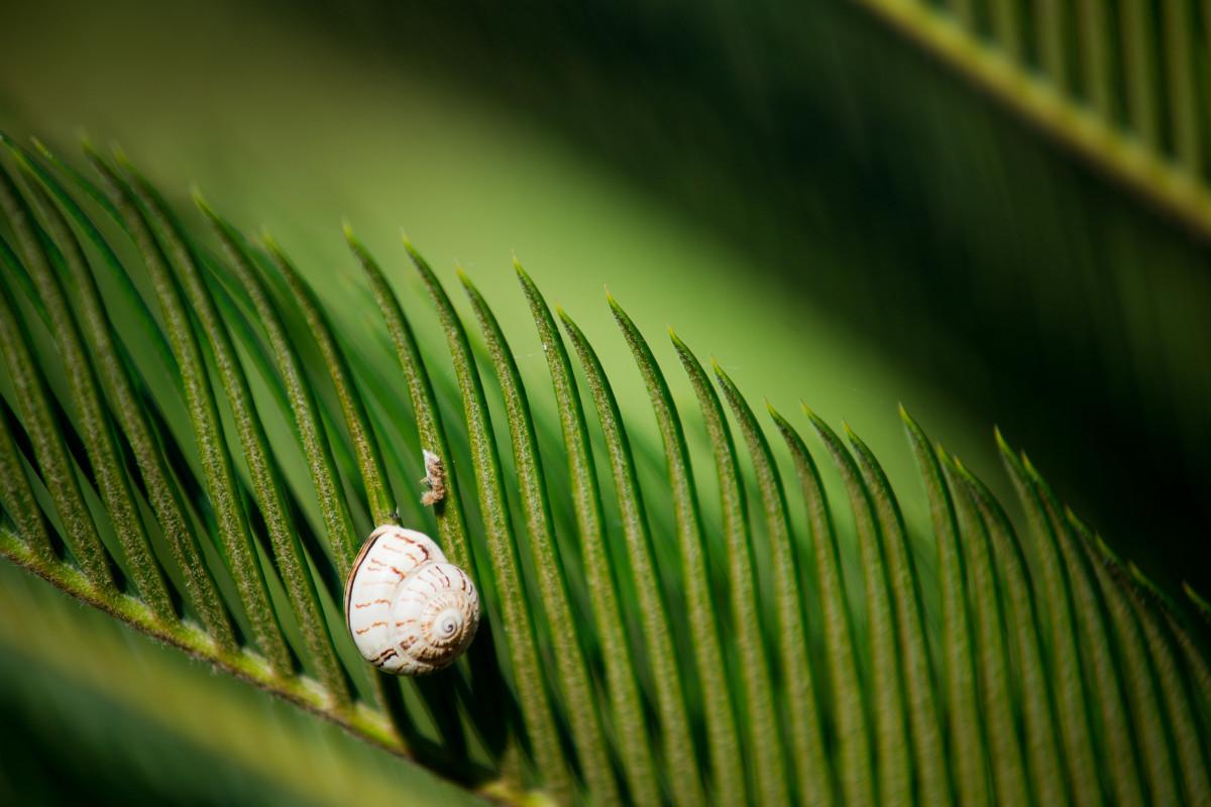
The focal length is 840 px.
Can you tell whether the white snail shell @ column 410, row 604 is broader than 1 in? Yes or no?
no
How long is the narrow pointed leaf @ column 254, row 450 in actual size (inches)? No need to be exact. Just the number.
2
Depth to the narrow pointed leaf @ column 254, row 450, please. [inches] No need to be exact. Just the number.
3
